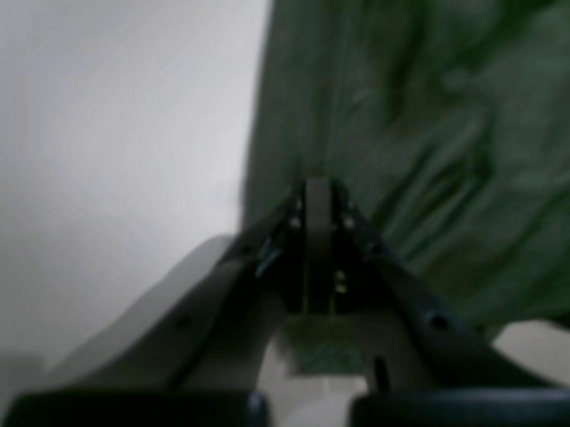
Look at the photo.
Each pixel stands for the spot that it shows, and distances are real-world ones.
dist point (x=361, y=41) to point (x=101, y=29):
5.3 inches
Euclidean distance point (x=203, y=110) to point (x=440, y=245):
5.8 inches
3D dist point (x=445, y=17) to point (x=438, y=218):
5.4 inches
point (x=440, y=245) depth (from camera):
7.0 inches
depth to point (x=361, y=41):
7.5 inches
